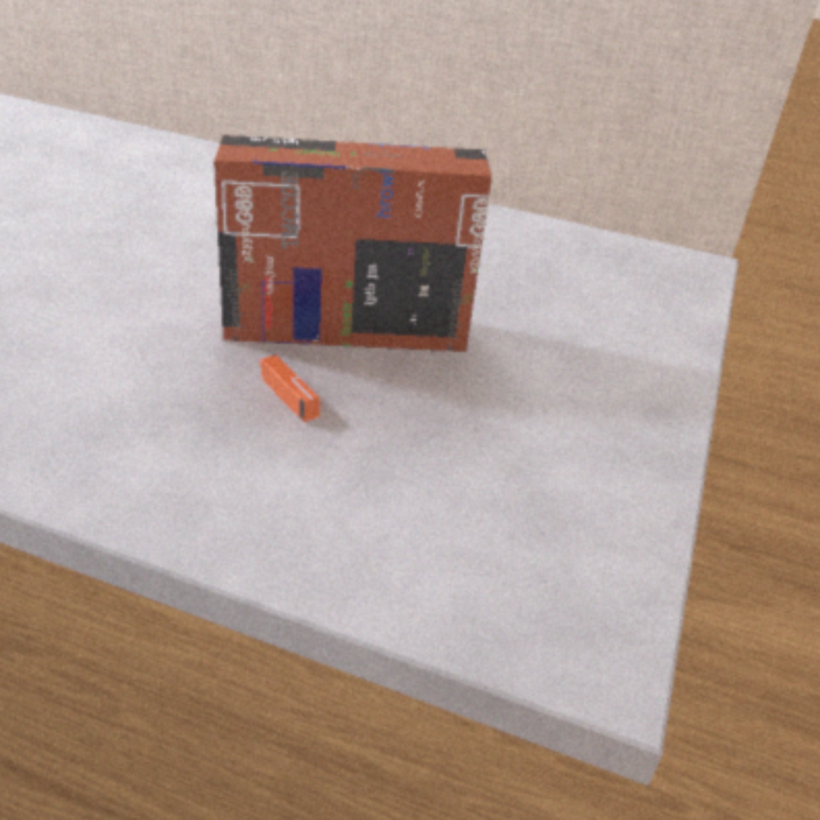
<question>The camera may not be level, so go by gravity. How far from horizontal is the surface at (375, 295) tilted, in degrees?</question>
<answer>90</answer>
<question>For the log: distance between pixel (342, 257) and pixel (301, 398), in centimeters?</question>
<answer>10.5</answer>
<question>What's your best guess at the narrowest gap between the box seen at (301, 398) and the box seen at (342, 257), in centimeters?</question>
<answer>3.7</answer>
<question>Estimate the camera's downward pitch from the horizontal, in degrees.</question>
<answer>38</answer>
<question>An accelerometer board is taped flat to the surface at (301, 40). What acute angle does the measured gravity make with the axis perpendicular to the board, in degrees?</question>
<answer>90</answer>
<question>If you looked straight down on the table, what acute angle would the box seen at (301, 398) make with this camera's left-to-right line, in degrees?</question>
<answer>53</answer>
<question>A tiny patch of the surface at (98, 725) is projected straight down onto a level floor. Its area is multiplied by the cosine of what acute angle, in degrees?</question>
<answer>0</answer>
